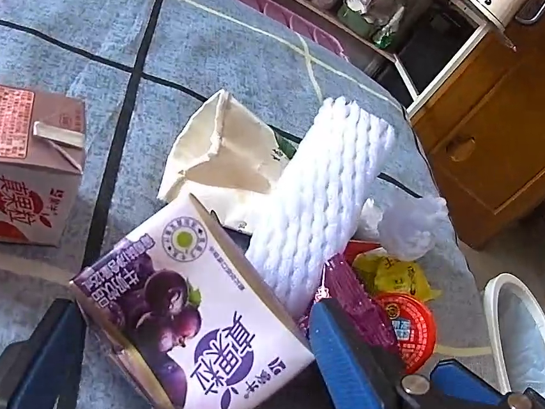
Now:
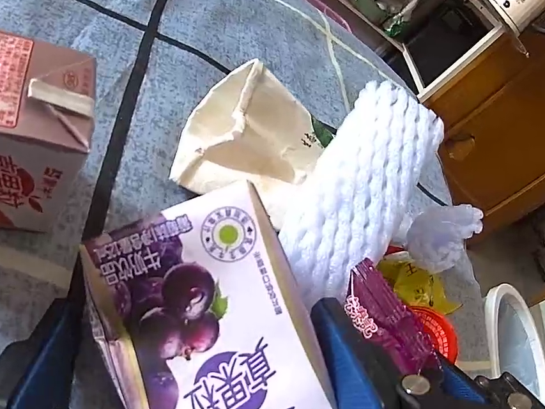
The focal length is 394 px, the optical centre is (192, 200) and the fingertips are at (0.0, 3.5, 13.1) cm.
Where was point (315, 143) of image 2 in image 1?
[282, 157]
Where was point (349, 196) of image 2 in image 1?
[309, 201]
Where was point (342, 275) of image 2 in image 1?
[305, 271]
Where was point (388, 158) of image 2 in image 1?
[343, 165]
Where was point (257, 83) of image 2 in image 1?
[226, 109]
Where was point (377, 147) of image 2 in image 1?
[333, 157]
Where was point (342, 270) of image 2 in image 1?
[304, 266]
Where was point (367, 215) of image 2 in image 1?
[326, 217]
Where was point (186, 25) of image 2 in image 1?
[169, 63]
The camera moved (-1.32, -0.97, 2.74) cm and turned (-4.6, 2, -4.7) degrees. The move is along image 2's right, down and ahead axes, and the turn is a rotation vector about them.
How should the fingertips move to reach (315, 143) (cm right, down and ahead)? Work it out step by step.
In image 1: (282, 157)
Lens distortion: small
With the camera's turn undone = (282, 157) rotated by (4.6, -2, 4.7) degrees = (273, 132)
Shift in x = 273 - 315 = -42 px
Pixels from centre = 273 - 192 = 81 px
Depth = (focal length * move right - pixels from centre * move ahead) / shift = (394 * (-1.32) - 81 * 2.74) / (-42) = (-520.08 - 221.94) / (-42) = -742.02 / (-42) = 17.7 cm
Right of the camera: about 5.7 cm
Down from the camera: about -2.7 cm
From the fingertips = (right, down, depth) - fingertips = (5.7, -2.7, 17.7) - (0.0, 3.5, 13.1) = (5.7, -6.2, 4.6) cm
Between the fingers? no
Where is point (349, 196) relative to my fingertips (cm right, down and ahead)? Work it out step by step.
In image 1: (309, 201)
Lens distortion: too large to triangulate
Depth: about 13.4 cm
Right of the camera: about 5.7 cm
Down from the camera: about -0.2 cm
From the fingertips = (right, down, depth) - fingertips = (5.7, -0.2, 13.4) - (0.0, 3.5, 13.1) = (5.7, -3.7, 0.3) cm
Between the fingers? no
